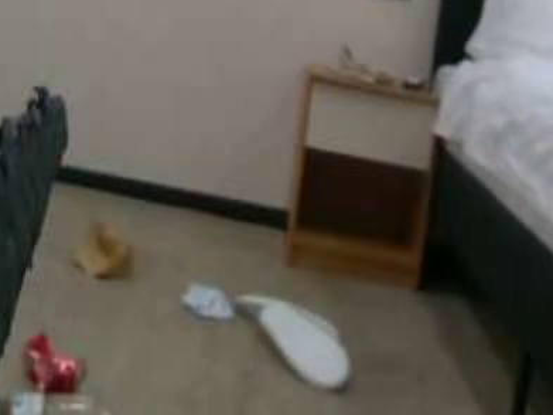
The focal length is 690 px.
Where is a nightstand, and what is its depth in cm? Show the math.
Location: (365, 132)
Endpoints: (295, 168), (430, 184)
Apparent size = √((430 − 295)² + (184 − 168)²) = 136 px
Actual size ≈ 40.5 cm
Depth = focal length × actual size / apparent size = 690 × 40.5 / 136 = 205.5 cm
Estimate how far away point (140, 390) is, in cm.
129.0
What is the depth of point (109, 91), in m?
2.250
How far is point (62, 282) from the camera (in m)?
1.628
